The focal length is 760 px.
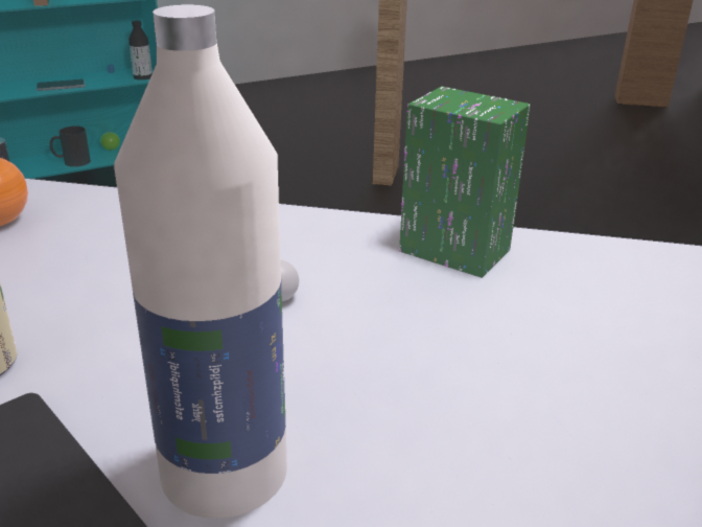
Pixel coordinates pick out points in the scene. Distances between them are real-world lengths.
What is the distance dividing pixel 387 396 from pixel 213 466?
0.175m

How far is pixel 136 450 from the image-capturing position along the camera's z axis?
21.57 inches

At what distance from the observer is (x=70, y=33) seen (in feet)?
8.135

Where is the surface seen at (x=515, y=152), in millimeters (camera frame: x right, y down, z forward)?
(159, -108, 739)

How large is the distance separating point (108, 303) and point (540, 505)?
0.427 meters

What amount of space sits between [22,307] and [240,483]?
0.336 m

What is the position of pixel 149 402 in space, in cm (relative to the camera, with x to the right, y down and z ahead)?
(-12.6, 8.7, 47.7)

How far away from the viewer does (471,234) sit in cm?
75.0

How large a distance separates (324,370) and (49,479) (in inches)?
8.88

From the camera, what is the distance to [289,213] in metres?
0.884

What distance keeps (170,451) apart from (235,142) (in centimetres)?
20.7

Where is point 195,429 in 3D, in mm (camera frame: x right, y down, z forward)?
(-93, 100, 458)

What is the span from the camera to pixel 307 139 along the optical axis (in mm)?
2793

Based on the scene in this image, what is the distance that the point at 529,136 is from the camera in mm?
2860

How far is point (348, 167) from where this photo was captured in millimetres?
2570

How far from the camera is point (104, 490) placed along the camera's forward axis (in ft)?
1.635

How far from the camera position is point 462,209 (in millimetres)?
744
